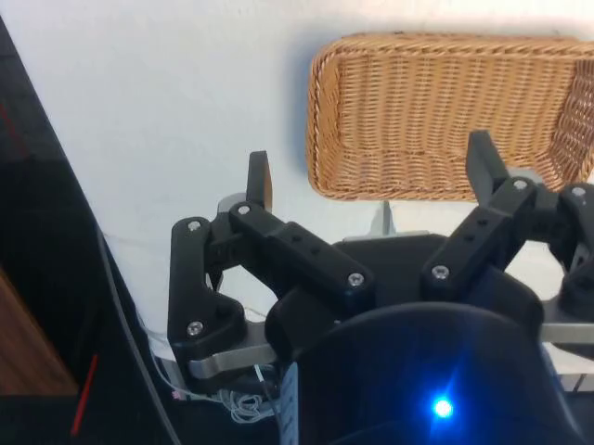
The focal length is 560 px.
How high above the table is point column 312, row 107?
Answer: It's 6 centimetres up.
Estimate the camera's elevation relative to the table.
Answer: It's 52 centimetres up.
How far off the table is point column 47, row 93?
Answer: It's 0 centimetres up.
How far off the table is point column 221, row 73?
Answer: It's 0 centimetres up.
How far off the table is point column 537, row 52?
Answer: It's 6 centimetres up.
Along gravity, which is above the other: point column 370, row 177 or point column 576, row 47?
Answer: Point column 576, row 47 is higher.
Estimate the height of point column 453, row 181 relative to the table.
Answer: It's 4 centimetres up.
